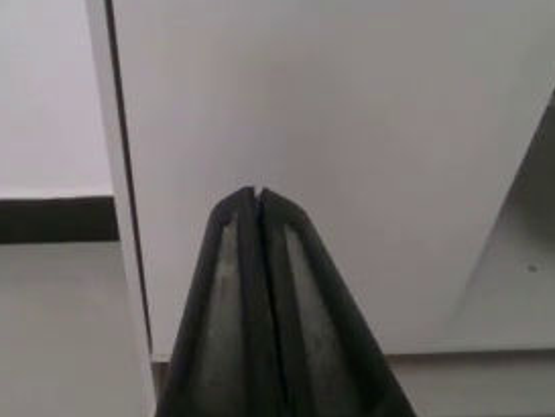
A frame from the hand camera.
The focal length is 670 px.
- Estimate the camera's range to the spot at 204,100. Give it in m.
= 0.286
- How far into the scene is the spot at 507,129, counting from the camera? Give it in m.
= 0.321
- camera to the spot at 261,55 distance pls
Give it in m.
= 0.275
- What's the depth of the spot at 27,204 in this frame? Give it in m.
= 0.588
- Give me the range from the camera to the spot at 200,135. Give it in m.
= 0.297
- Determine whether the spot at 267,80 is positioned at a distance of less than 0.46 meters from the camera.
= Yes
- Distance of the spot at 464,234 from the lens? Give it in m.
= 0.369
